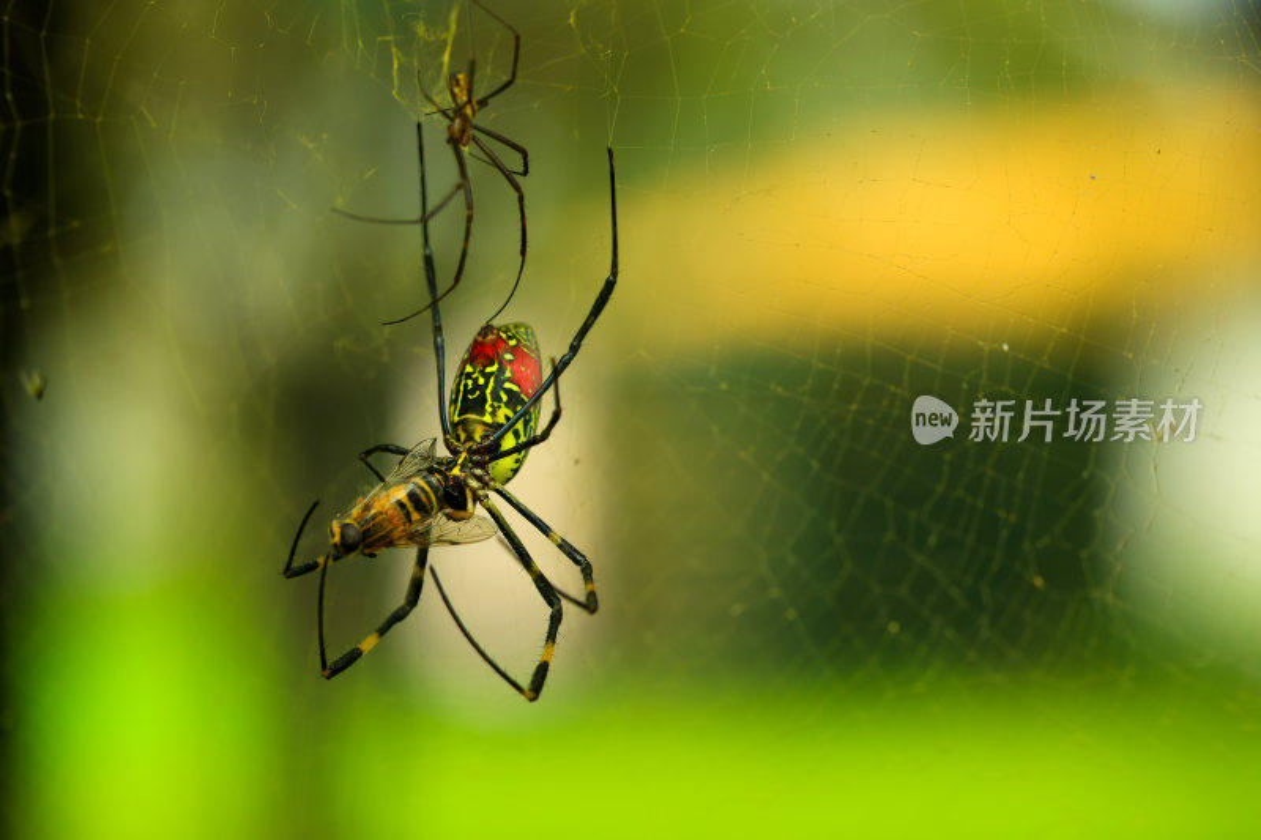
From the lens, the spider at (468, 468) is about 11 centimeters away.
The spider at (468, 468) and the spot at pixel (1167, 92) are 9 centimeters apart.
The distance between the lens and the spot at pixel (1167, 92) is 14 centimeters.
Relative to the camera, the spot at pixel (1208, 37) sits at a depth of 14 centimeters.
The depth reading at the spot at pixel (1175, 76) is 14 centimeters.
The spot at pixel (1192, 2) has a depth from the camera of 14 centimeters.
